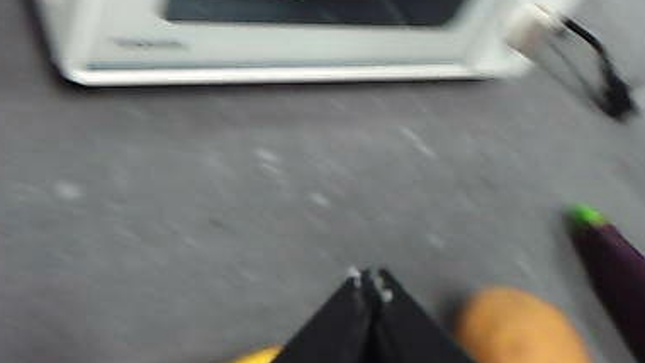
The TCP must translate sideways to align with the potato at (x=537, y=357), by 83 mm to the right.
The along-axis distance from the fingertips to the potato at (x=537, y=357) works out to 223 mm.
